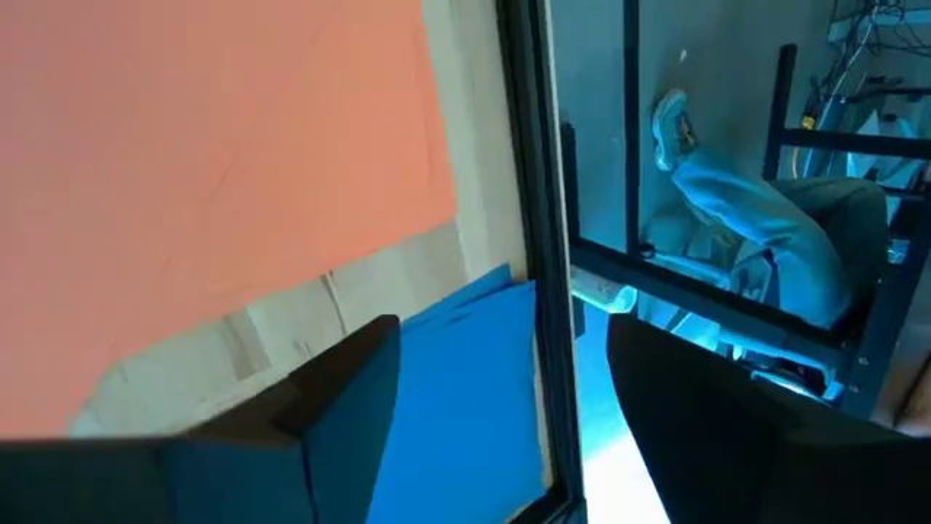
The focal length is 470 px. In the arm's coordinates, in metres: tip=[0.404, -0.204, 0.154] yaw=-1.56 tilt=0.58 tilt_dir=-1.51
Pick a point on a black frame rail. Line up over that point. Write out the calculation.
Black frame rail: at (538, 219)
Spot straight below the gripper: (305, 208)
Error right in the picture ≈ 0.159 m
Error up in the picture ≈ -0.026 m
Picture right, in the arm's axes = (cos(yaw), sin(yaw)) = (cos(-1.56), sin(-1.56)) = (0.011, -1.000)
Picture up, in the arm's axes = (-sin(yaw), cos(yaw)) = (1.000, 0.011)
Move = error right × picture right + error up × picture up = 0.159 × (0.011, -1.000) + (-0.026) × (1.000, 0.011) = (-0.024, -0.159) m
New position = tip + move = (0.404, -0.204) + (-0.024, -0.159) = (0.380, -0.363) m
Length of the move = √((-0.024)² + (-0.159)²) = 0.161 m
Lined up to begin with (within 0.02 m)? 0.161 ≥ 0.02, so no
